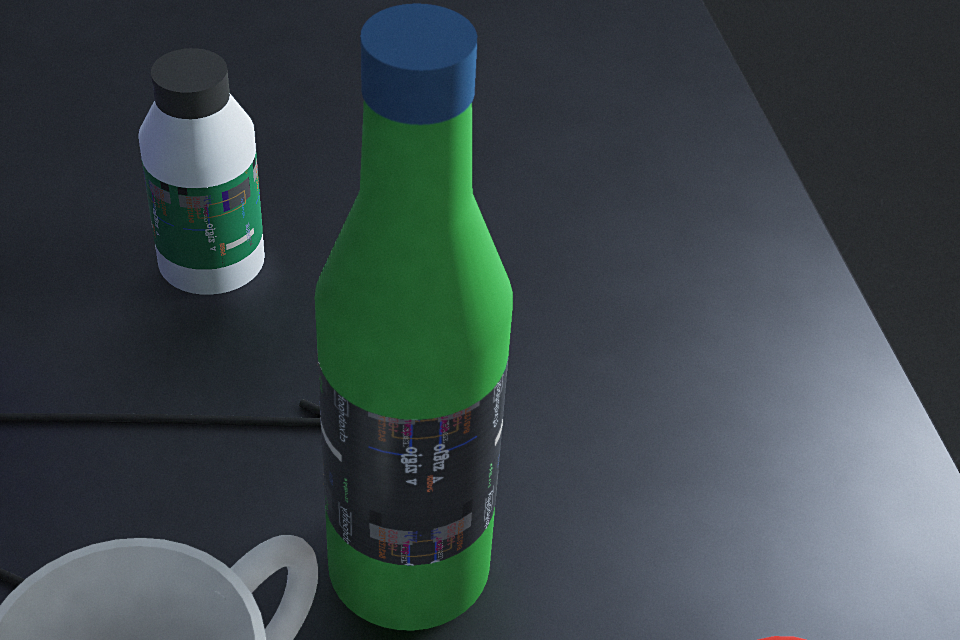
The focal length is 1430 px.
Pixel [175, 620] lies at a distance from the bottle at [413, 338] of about 0.130 m.
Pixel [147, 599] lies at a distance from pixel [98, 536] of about 0.091 m.
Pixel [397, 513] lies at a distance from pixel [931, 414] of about 1.478 m.
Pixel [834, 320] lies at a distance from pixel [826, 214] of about 1.495 m.
